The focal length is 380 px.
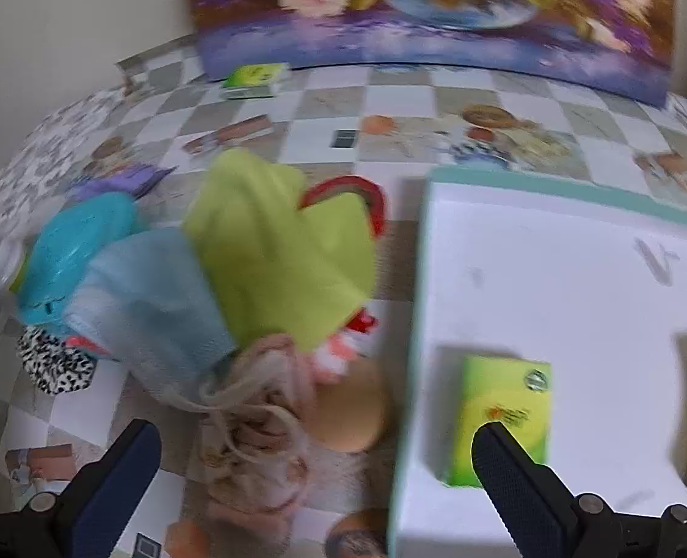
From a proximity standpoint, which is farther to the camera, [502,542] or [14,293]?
[14,293]

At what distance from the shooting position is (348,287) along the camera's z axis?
188mm

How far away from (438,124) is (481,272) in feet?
0.516

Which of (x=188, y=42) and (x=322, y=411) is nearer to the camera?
(x=322, y=411)

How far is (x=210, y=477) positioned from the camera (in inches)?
6.26

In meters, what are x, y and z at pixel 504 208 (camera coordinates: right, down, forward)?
(0.114, -0.051, 0.246)

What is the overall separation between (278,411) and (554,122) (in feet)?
1.139

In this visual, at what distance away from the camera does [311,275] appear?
189mm

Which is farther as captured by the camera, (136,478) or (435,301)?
(435,301)

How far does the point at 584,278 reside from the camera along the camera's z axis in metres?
0.212

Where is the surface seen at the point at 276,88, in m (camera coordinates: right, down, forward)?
(-0.068, -0.210, 0.369)

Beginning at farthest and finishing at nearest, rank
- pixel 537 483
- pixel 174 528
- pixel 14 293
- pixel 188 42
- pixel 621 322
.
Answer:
pixel 188 42 > pixel 14 293 > pixel 621 322 > pixel 174 528 > pixel 537 483

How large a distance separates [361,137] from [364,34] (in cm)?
16.2

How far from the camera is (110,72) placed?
0.503 metres

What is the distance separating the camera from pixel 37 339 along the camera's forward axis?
0.197 m

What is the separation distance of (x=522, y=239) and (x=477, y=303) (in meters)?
0.061

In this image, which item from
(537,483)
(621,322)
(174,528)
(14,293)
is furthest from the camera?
(14,293)

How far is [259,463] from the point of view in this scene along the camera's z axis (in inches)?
6.26

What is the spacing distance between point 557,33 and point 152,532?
0.575m

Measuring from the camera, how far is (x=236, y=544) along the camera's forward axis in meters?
0.158

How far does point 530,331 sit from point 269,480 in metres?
0.164

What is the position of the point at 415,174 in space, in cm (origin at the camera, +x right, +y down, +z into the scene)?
(5.6, -8.0, 27.8)

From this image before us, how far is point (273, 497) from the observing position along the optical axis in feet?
0.509
